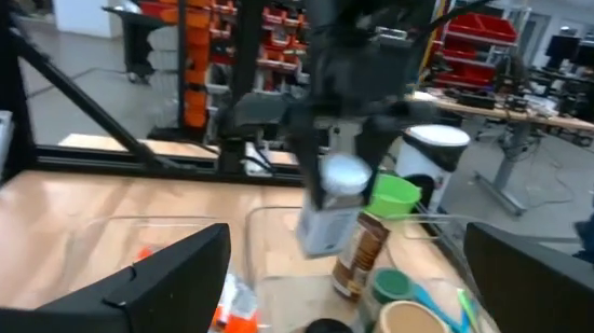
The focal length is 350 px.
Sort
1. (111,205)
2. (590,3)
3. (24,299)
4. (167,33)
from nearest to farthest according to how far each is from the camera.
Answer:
(24,299) < (111,205) < (167,33) < (590,3)

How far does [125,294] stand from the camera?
0.204 feet

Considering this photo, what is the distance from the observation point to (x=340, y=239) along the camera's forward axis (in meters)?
0.334

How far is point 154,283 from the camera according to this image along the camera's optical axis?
67mm

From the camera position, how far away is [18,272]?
428 millimetres

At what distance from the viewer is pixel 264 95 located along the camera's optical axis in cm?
27.7

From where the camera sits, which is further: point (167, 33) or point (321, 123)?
point (167, 33)

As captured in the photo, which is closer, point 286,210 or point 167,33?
point 286,210

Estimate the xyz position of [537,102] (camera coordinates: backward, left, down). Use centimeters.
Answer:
(-256.6, -182.9, -48.6)

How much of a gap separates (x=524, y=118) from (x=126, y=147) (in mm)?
2534

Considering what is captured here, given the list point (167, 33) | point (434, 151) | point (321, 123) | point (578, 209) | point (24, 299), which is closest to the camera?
point (321, 123)

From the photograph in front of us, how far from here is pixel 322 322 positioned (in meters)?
0.271

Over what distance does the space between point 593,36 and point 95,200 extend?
5.883m

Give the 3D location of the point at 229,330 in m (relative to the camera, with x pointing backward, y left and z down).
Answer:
(-0.283, 0.055, 0.134)

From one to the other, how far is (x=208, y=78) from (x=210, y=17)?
15.27 inches

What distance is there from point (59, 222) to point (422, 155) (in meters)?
1.997

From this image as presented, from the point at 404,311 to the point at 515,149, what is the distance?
2.975 metres

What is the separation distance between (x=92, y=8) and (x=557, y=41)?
239.70 inches

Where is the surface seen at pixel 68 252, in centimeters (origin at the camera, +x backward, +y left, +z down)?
(-46.9, 30.1, 11.4)

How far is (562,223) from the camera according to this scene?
2.538 meters

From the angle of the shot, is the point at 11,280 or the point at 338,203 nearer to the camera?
the point at 338,203

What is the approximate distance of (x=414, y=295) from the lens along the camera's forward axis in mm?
321

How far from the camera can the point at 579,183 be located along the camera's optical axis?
132.36 inches
